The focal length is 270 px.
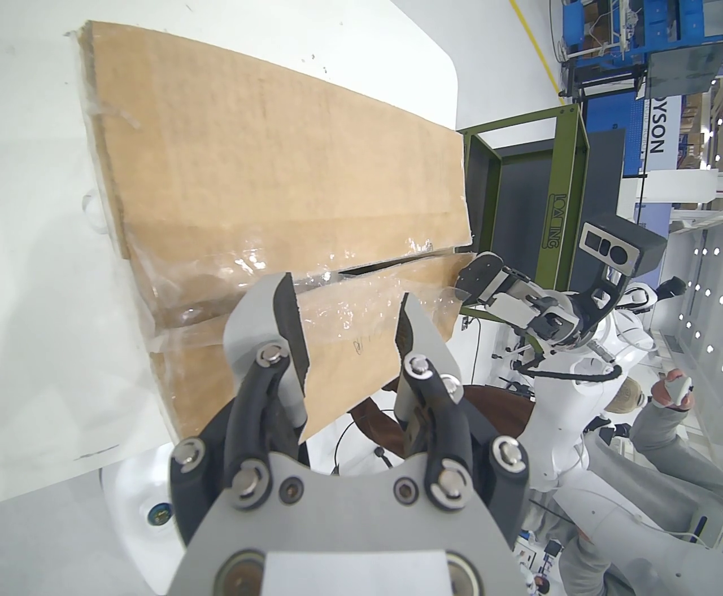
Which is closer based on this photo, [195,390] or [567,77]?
[195,390]

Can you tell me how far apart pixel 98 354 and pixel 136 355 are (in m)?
0.030

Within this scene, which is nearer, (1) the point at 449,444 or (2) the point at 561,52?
(1) the point at 449,444

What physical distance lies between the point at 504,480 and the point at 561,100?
5.061 m

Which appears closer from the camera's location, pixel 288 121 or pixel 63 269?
pixel 288 121

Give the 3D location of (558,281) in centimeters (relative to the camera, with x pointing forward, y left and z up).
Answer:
(100.0, -79.5, 7.0)

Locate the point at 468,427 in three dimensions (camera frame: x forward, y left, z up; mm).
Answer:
(70, -31, -34)

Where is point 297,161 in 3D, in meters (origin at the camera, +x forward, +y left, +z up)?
(0.154, 0.031, 0.080)

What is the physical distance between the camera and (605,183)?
3.340 ft

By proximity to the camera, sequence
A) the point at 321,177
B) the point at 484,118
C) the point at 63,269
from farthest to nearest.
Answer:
the point at 484,118
the point at 63,269
the point at 321,177

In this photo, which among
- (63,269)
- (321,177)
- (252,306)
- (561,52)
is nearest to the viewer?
(252,306)

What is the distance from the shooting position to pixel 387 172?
208 mm

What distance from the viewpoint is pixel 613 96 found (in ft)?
11.456

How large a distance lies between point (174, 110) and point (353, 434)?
1567mm

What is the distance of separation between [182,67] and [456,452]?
0.580ft

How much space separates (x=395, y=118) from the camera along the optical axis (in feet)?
0.688

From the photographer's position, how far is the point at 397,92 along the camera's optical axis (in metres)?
0.433

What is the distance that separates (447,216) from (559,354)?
0.244 meters

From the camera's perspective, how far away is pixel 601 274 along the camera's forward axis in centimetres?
27.7

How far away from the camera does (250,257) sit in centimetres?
14.1

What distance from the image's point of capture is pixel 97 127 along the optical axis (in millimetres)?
97

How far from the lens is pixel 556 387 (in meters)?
0.381

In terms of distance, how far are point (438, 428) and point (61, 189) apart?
1.006ft
